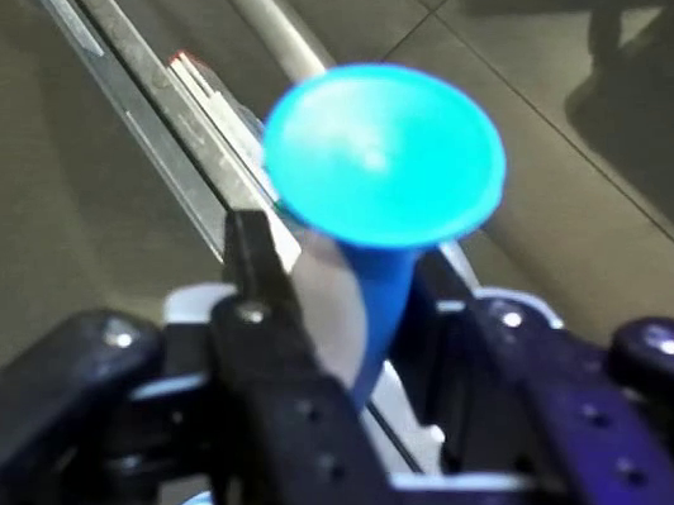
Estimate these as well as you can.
- Which is closer to the camera if you compare point column 476, row 417 and point column 148, row 98?
- Point column 476, row 417
- From where this photo was taken, how far away is point column 118, row 96, in meters?
- 0.397 m
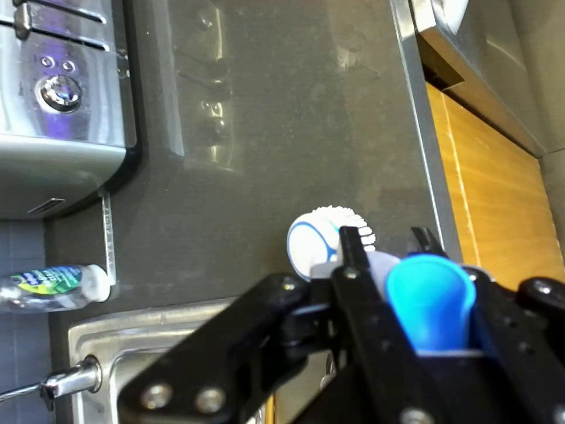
- Which is closer to the camera if you compare point column 320, row 139 and point column 496, row 351?
- Point column 496, row 351
- From where this photo was taken, how far away is point column 160, row 277, in meters?
- 0.491 m
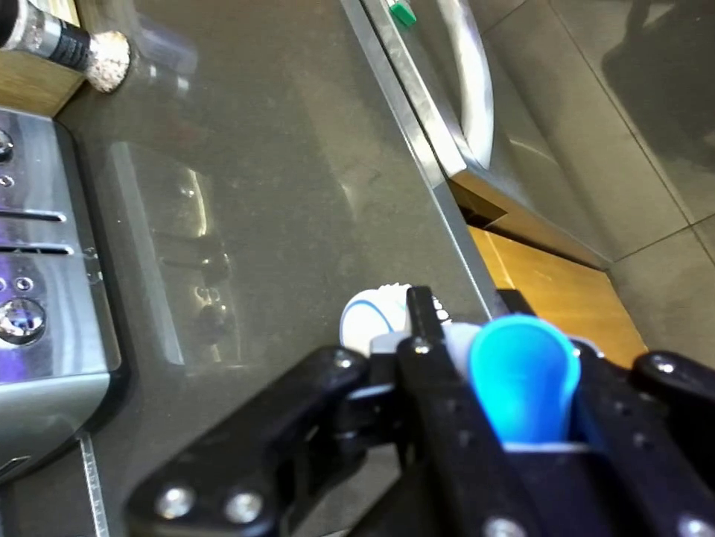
- Which is closer to the camera if you compare point column 593, row 34 and point column 135, row 200?
- Point column 135, row 200
- From where this photo was taken, how far away is point column 323, row 87, in meters?
- 0.396 m
